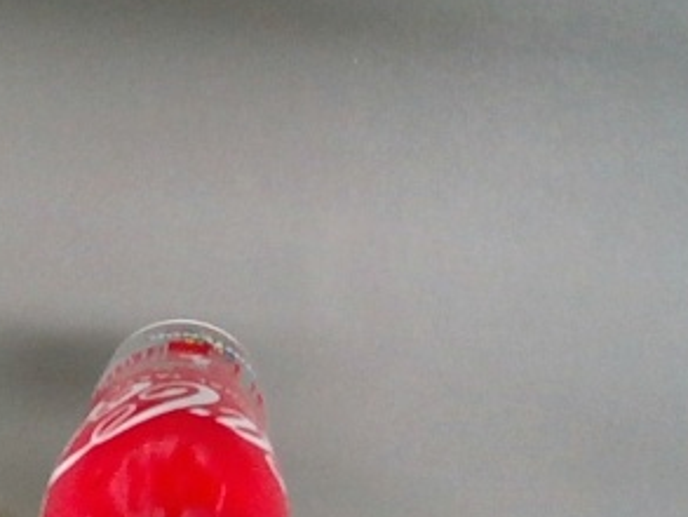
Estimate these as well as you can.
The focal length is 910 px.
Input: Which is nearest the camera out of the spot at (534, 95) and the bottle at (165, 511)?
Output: bottle at (165, 511)
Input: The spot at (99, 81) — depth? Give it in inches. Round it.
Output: 18
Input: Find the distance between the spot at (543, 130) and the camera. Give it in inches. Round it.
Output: 19
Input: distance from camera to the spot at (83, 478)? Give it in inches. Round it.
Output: 6
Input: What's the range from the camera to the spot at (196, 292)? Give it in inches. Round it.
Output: 18
